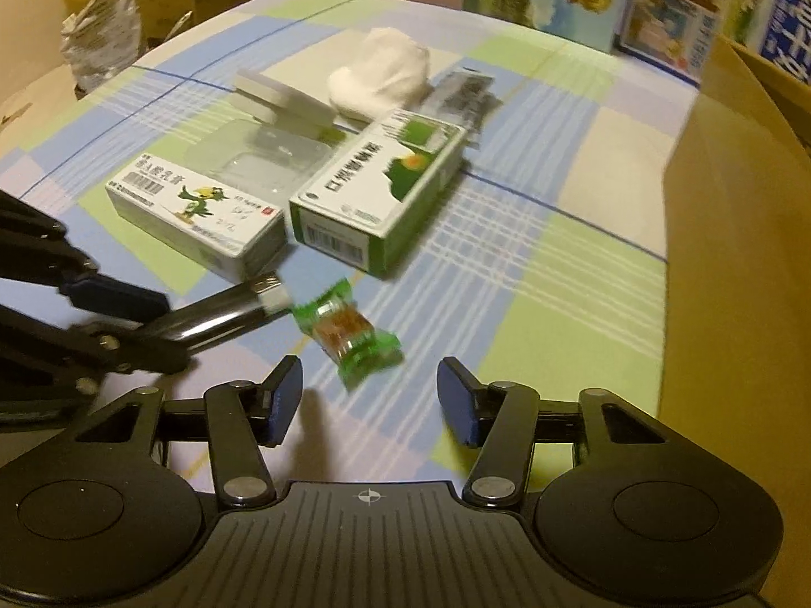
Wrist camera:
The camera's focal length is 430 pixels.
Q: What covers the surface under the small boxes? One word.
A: Cloth
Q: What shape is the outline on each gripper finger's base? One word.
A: Round
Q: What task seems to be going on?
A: A gripper seems to be about to pick up a small wrapped item.
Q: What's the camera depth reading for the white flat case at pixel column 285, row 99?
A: The white flat case at pixel column 285, row 99 sits about 24.7 cm away.
